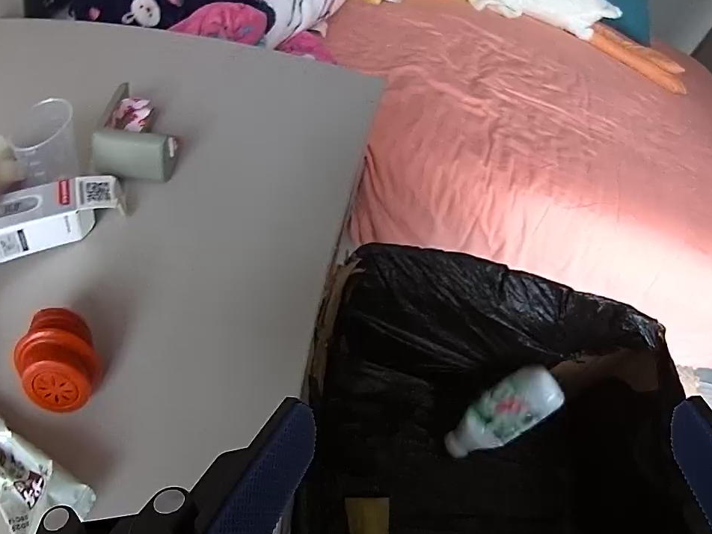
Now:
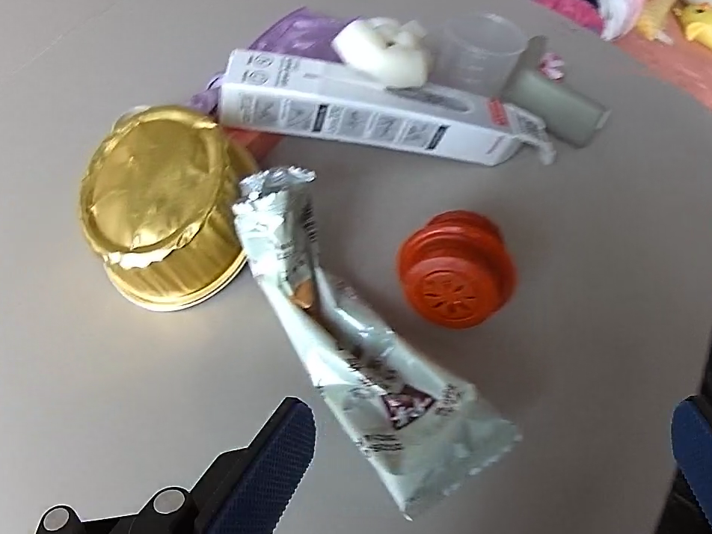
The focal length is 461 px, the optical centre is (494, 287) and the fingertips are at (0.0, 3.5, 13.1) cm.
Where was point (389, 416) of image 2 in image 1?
[23, 499]
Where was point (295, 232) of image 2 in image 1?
out of view
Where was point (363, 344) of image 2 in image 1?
[3, 447]
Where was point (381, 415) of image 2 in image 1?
[20, 500]
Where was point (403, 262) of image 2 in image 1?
[19, 369]
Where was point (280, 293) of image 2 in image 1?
out of view
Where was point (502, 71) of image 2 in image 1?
[61, 151]
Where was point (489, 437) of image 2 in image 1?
[72, 502]
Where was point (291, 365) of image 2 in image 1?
out of view
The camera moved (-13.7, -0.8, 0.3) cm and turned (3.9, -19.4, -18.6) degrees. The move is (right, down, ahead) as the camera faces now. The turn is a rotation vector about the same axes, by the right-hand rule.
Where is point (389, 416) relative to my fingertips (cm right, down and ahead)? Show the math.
In image 1: (23, 499)
Lens distortion: too large to triangulate
Depth ≈ 14.9 cm
Right of the camera ≈ -3.6 cm
Down from the camera ≈ 4.4 cm
Offset = (right, down, depth) − fingertips = (-3.6, 4.4, 14.9) − (0.0, 3.5, 13.1) = (-3.6, 0.9, 1.8) cm
Between the fingers? no
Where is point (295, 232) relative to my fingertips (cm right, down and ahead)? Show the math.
In image 1: out of view, so can't triangulate
Depth ≈ 14.4 cm
Right of the camera ≈ -6.7 cm
Down from the camera ≈ -1.8 cm
Offset = (right, down, depth) − fingertips = (-6.7, -1.8, 14.4) − (0.0, 3.5, 13.1) = (-6.7, -5.3, 1.3) cm
Between the fingers? no
